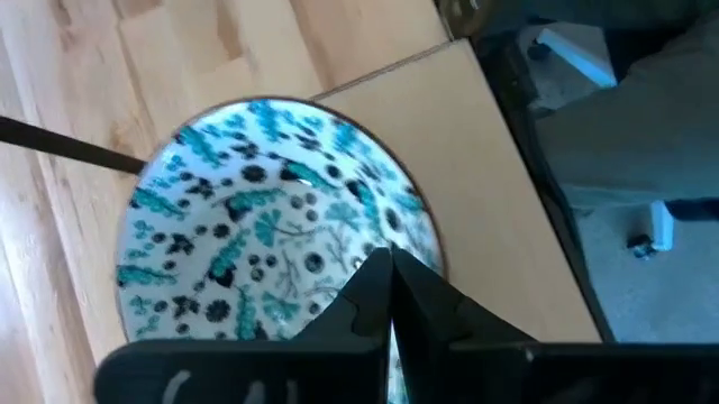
Q: Please report the distance between the lens and the point at (176,235). I need it in centimeters.
A: 14.3
Q: Estimate how far from the lens the point at (317,16) is. I need it in centimeters.
A: 24.3
Q: Ranking the patterned bowl at (275,218) and the point at (84,56) by distance from the camera, which comes out farther?
A: point at (84,56)
Q: between the point at (424,76) and the point at (35,64) which is further from camera
A: point at (35,64)
Q: Along the viewing direction, how far away is the point at (457,88)? I need it in centimeters.
A: 20.3
Q: Find the depth of the point at (234,333). I need it in centimeters.
A: 15.4
